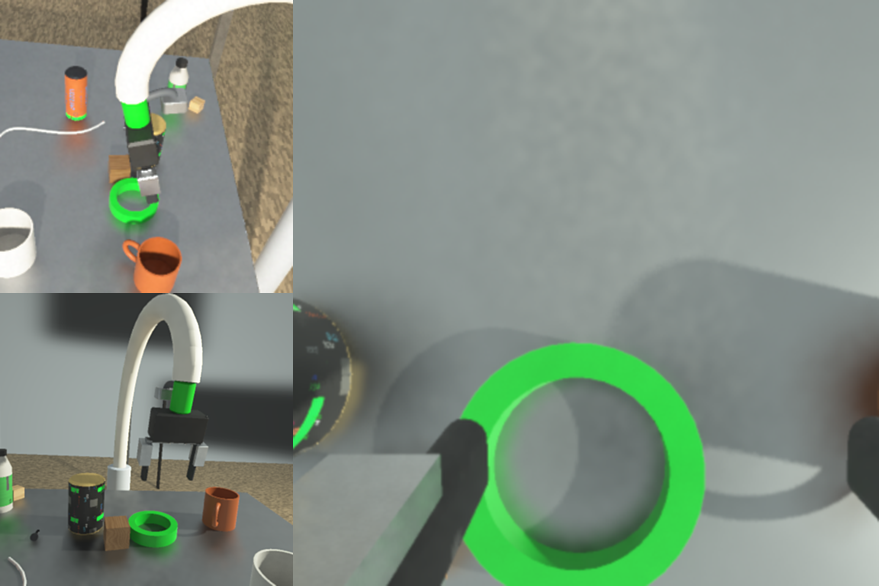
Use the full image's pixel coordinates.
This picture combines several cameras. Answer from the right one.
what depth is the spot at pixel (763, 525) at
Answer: From where the picture was taken, the spot at pixel (763, 525) is about 265 millimeters away.
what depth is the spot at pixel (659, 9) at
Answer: From where the picture was taken, the spot at pixel (659, 9) is about 298 millimeters away.
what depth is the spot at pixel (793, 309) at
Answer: From where the picture was taken, the spot at pixel (793, 309) is about 276 millimeters away.
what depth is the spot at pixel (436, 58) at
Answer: From where the picture was taken, the spot at pixel (436, 58) is about 300 millimeters away.
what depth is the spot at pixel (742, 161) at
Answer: From where the picture was taken, the spot at pixel (742, 161) is about 286 millimeters away.
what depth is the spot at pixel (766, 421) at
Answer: From where the picture was taken, the spot at pixel (766, 421) is about 270 millimeters away.
